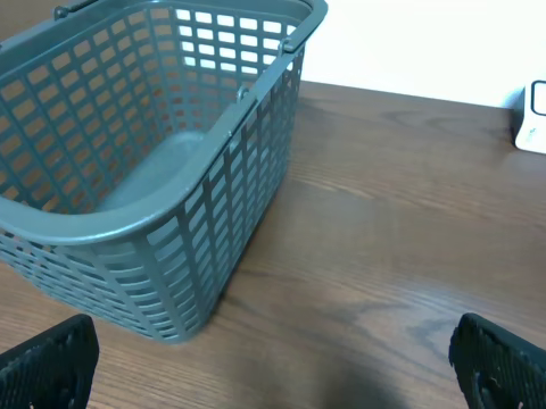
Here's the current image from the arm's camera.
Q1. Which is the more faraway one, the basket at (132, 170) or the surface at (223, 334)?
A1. The basket at (132, 170), I'd say.

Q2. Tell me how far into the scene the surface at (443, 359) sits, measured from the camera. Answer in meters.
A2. 0.42 meters.

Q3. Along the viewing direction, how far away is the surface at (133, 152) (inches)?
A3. The camera is 24 inches from the surface at (133, 152).

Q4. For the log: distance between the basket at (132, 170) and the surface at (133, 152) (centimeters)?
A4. The distance is about 3 centimeters.

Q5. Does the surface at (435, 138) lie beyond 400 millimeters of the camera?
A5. yes

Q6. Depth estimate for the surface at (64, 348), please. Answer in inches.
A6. Its depth is about 3 inches.

